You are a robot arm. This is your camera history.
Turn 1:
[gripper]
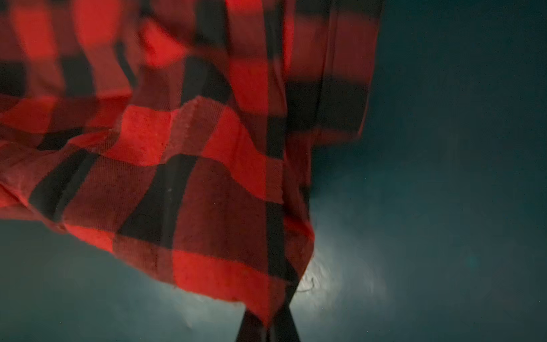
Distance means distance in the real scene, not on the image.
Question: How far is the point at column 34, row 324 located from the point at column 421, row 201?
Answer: They're about 416 millimeters apart.

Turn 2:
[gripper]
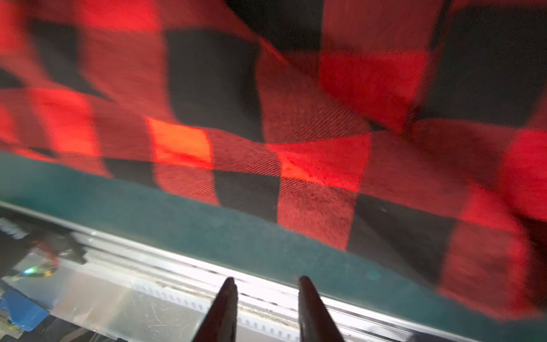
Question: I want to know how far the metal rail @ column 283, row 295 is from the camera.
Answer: Roughly 239 millimeters from the viewpoint.

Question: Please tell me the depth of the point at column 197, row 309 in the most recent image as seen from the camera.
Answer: Approximately 325 millimeters.

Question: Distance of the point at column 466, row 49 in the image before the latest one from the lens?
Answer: 166 millimeters, roughly.

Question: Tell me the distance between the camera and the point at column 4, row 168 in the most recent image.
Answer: It's roughly 227 millimeters from the lens.

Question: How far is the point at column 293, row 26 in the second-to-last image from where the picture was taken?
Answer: Somewhere near 151 millimeters.

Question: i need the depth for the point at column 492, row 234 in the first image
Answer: Around 174 millimeters.

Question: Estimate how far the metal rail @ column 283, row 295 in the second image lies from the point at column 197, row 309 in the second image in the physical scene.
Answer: About 161 millimeters.

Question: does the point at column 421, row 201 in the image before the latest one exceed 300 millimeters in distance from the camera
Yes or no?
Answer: no

